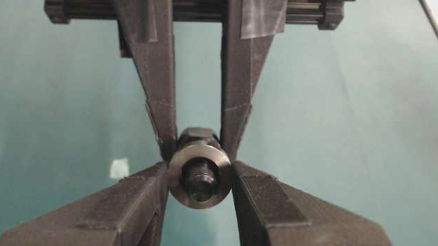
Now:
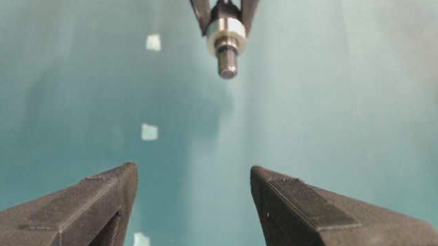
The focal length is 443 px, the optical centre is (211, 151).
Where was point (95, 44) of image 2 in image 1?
[23, 172]
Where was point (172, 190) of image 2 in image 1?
out of view
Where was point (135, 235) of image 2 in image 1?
out of view
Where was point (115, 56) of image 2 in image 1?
[50, 189]
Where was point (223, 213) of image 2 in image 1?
out of view
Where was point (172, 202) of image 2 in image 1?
out of view
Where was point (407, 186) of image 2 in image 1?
out of view
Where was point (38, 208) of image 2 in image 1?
on the gripper
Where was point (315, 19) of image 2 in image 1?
[328, 128]
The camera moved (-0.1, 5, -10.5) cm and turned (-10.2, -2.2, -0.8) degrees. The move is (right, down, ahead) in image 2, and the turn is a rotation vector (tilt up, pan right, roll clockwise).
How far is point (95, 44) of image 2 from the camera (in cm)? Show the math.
Same point in image 1: (23, 172)
Lens distortion: small
Corrected for the turn = (23, 172) rotated by (10.2, 2.2, 0.8) degrees = (42, 91)
Parallax in x = 42 - 95 = -53 px
Pixels from centre = 42 - 211 = -169 px
Depth = (focal length × move right - pixels from centre × move ahead) / parallax = (443 × (-0.1) - (-169) × (-10.5)) / (-53) = (-44.3 - 1774.5) / (-53) = -1818.8 / (-53) = 34.3 cm
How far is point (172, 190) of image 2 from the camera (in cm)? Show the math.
Same point in image 1: out of view, so can't triangulate
Estimated depth ≈ 29.9 cm
